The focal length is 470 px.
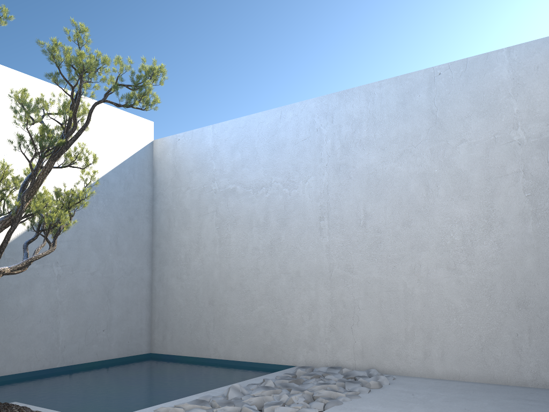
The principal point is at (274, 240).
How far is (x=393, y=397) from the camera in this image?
3.37 meters

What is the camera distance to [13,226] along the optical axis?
2.86 metres

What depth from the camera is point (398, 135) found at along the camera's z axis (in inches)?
173

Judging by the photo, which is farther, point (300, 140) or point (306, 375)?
point (300, 140)

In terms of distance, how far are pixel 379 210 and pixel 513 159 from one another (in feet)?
3.92

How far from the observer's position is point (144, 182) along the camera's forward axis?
608cm

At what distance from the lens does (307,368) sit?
14.5ft

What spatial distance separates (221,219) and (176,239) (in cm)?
74

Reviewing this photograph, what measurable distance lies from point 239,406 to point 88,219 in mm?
3190

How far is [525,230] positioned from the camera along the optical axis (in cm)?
376

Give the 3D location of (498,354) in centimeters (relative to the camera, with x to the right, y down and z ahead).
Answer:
(179, 92, 380)

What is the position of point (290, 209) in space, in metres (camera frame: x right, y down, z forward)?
(0.17, -0.33, 4.99)

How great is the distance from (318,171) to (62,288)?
296 centimetres

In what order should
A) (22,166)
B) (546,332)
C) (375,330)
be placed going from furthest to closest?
(22,166), (375,330), (546,332)

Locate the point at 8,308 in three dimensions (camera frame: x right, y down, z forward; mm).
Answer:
(-2554, 655, 4549)

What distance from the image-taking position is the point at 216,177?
5.59 meters

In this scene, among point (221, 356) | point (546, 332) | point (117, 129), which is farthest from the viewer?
point (117, 129)

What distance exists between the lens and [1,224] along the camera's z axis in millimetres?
2838

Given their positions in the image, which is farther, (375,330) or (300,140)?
(300,140)

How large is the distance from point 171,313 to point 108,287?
0.82 meters

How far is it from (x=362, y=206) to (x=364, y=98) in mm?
1054

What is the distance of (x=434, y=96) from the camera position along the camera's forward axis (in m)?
4.24

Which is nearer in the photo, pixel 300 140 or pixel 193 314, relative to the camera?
pixel 300 140
